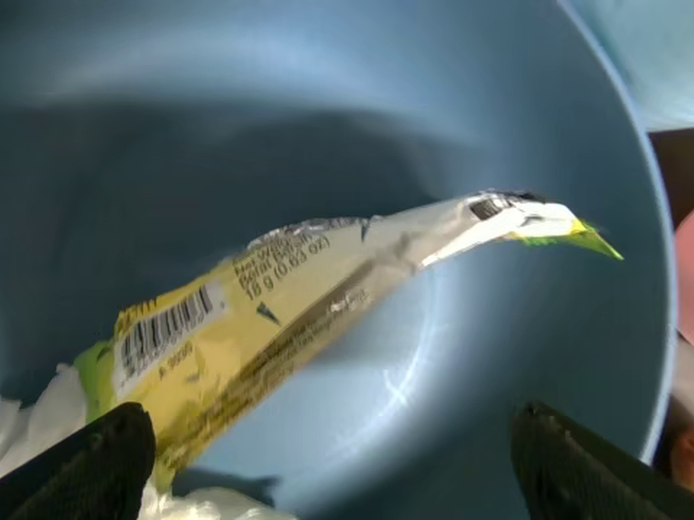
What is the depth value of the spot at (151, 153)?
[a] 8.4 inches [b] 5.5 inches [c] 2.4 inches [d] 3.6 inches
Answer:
b
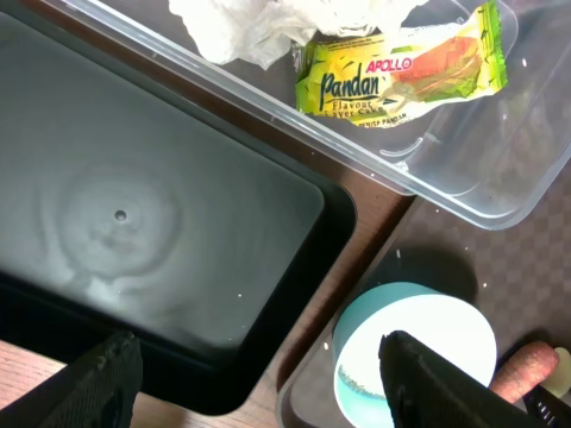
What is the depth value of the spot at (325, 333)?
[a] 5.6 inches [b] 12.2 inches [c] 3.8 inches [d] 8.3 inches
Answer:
b
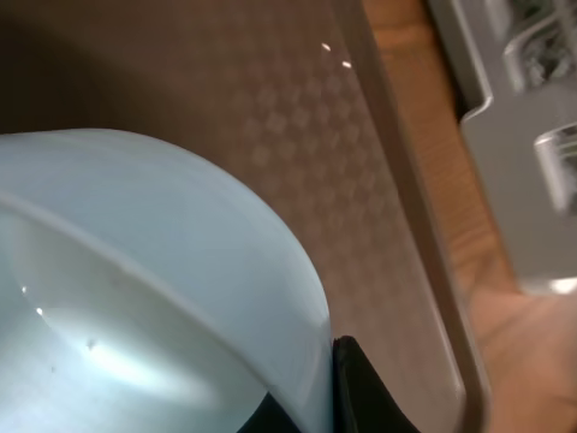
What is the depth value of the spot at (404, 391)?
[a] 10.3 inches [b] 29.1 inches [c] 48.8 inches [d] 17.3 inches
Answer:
a
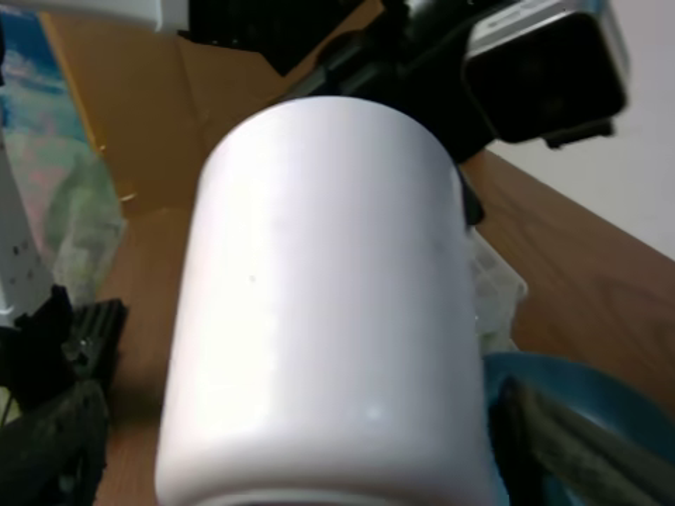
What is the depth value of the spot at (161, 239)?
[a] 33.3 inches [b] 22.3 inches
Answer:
a
